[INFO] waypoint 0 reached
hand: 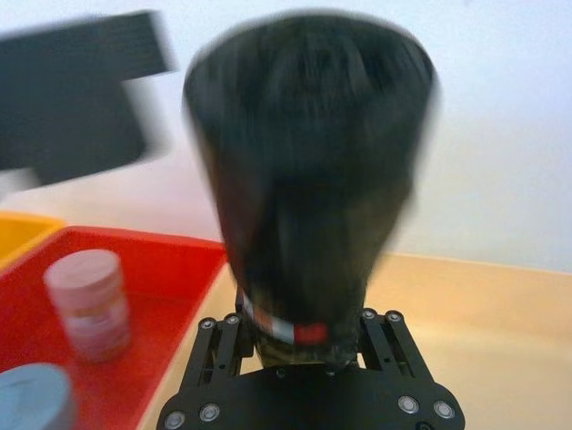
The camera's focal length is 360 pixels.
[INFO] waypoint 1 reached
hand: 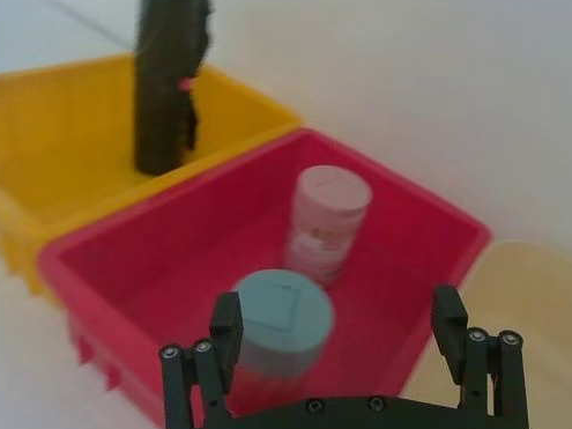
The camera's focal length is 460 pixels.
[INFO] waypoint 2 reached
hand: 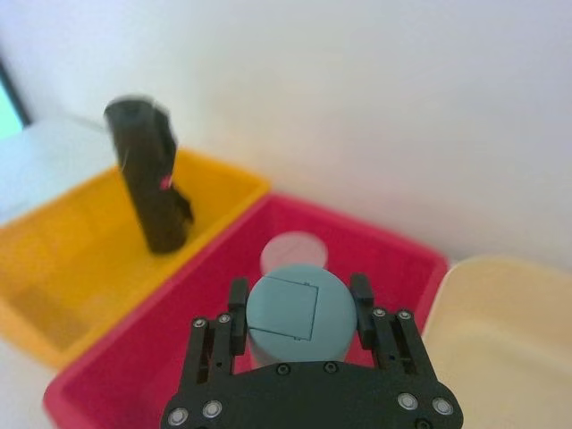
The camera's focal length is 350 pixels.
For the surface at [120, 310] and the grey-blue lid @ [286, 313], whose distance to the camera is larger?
surface at [120, 310]
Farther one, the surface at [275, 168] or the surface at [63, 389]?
surface at [275, 168]
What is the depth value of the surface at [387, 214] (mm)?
391
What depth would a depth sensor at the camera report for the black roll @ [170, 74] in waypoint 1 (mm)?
343
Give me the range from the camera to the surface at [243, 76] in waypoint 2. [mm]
390
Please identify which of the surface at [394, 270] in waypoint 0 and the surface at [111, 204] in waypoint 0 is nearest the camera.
surface at [394, 270] in waypoint 0
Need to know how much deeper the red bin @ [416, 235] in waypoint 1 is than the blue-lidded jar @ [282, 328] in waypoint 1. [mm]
144
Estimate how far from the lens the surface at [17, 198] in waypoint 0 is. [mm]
439
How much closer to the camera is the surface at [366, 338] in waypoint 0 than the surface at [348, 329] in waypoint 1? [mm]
173
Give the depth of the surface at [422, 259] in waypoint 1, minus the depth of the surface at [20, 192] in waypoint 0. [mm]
-80
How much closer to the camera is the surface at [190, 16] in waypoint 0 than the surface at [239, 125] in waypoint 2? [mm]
121
